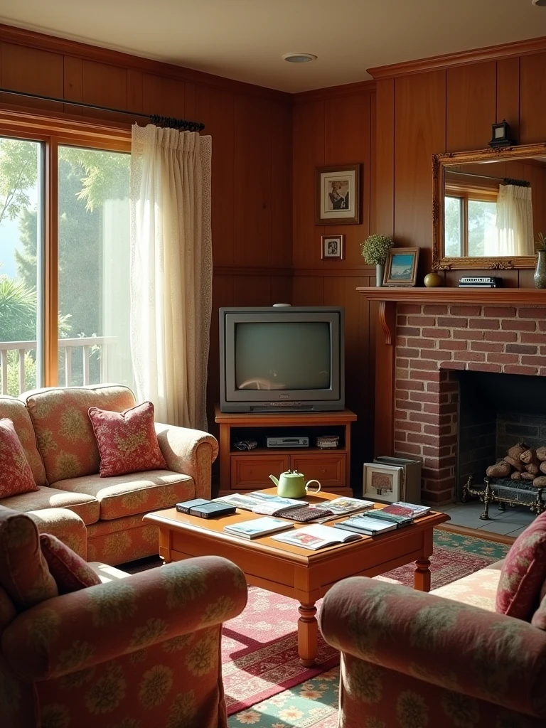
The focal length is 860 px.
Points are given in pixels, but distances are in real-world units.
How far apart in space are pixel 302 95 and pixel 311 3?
195 centimetres

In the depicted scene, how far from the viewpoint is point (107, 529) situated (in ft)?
13.3

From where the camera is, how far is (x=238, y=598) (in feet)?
7.97

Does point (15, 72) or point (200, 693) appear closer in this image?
point (200, 693)

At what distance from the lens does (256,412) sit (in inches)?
211

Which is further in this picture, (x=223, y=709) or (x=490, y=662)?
(x=223, y=709)

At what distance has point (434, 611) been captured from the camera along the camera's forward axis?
6.92 ft

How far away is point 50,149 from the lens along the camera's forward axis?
4.84 meters

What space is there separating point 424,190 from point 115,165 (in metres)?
1.89

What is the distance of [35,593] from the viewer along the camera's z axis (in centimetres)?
211

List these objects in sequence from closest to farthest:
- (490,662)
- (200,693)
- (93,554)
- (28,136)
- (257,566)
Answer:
(490,662)
(200,693)
(257,566)
(93,554)
(28,136)

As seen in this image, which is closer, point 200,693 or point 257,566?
point 200,693

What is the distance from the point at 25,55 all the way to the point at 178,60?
0.99m

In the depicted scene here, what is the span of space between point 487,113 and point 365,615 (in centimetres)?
364

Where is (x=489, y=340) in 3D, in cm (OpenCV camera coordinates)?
(127, -14, 505)

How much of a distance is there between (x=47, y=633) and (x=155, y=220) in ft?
11.7

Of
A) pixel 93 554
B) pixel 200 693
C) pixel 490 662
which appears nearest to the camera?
pixel 490 662

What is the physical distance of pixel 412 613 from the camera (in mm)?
2119

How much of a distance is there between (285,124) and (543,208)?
7.26 feet

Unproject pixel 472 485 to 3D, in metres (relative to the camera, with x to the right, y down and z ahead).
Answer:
(1.26, 0.77, 5.45)

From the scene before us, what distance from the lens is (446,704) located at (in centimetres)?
213

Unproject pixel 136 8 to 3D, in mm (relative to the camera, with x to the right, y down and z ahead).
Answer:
(-679, -1775, 4293)

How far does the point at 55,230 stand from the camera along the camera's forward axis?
4875mm
